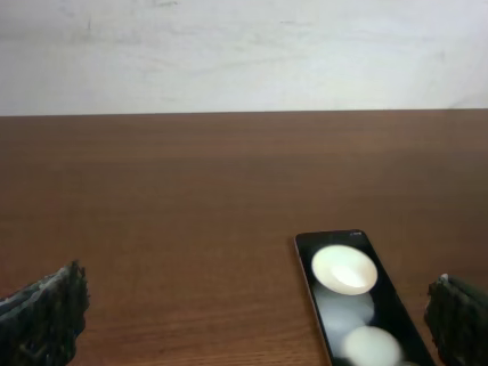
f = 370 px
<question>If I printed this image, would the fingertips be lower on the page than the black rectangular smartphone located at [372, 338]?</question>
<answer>no</answer>
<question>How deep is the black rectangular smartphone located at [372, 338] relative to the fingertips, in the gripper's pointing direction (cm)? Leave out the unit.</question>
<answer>11.4</answer>
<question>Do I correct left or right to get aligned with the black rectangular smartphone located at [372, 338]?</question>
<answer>right</answer>
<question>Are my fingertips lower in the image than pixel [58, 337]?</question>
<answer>no</answer>
